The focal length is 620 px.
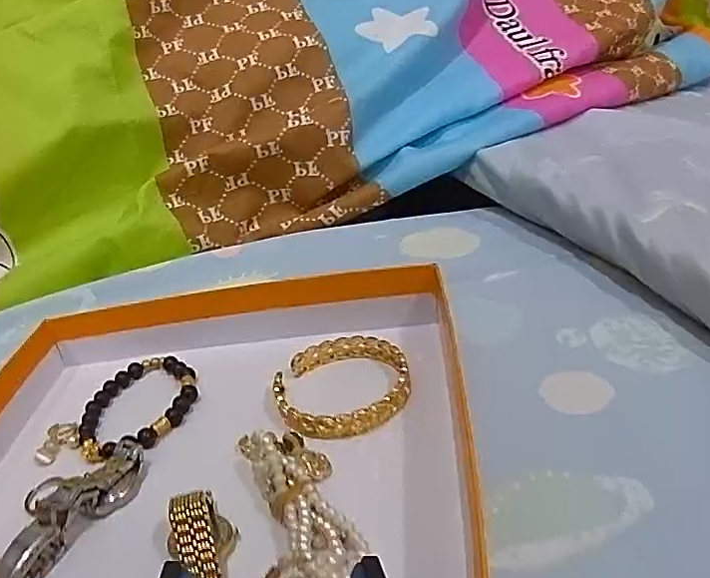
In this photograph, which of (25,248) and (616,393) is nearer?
(616,393)

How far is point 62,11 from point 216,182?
0.20 metres

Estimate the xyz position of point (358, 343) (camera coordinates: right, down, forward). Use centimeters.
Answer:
(0.2, 2.4, 27.1)

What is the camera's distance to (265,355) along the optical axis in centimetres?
28.3

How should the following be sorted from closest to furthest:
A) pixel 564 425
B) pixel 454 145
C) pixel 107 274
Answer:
pixel 564 425 < pixel 107 274 < pixel 454 145

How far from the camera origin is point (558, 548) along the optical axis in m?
0.17

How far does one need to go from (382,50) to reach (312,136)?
102mm

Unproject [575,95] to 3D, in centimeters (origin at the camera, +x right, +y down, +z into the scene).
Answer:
(18.4, -16.7, 47.6)

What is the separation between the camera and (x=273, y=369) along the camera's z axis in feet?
0.89

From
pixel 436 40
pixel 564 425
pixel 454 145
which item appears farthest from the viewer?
pixel 436 40

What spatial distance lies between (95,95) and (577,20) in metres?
0.42

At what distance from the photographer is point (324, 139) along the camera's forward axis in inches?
16.69

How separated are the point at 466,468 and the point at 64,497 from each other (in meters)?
0.14

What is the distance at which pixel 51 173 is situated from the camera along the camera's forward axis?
0.41m

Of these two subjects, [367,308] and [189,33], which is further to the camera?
[189,33]

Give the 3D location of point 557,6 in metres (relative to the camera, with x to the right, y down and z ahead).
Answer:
(0.197, -0.277, 0.527)

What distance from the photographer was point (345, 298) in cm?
28.7

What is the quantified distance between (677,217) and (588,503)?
0.18 m

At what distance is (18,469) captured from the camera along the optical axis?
231mm

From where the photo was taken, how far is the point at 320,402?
0.25 m

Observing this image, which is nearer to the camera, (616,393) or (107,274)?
(616,393)

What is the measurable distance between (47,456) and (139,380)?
0.201ft

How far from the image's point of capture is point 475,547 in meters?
0.14
